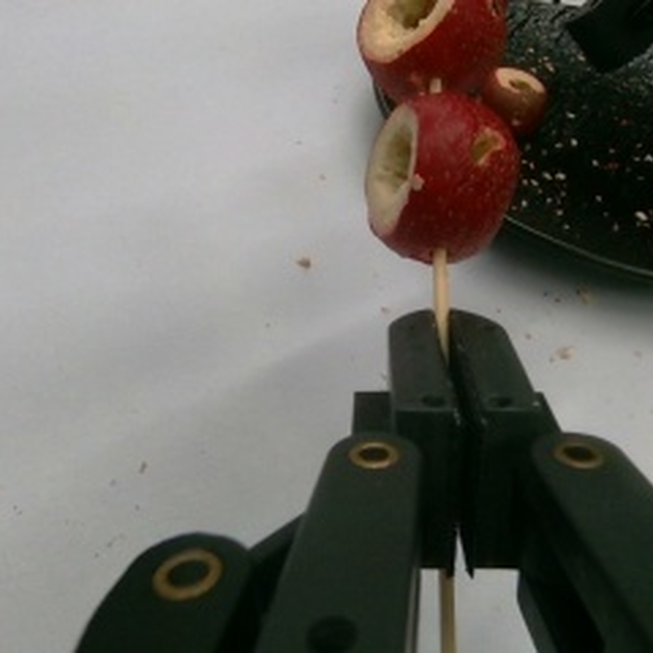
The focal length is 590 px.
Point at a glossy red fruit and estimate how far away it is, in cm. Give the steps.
Position in the image: (447, 156)
Edge pixels: (415, 256), (467, 98)
Apparent size = sqrt((467 - 415)^2 + (256 - 98)^2) = 166 px
True size ≈ 2.6 cm
Distance = focal length * true size / apparent size = 590 * 2.6 / 166 = 9.2 cm
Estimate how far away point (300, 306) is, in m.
0.19
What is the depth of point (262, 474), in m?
0.15
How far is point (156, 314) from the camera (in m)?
0.18
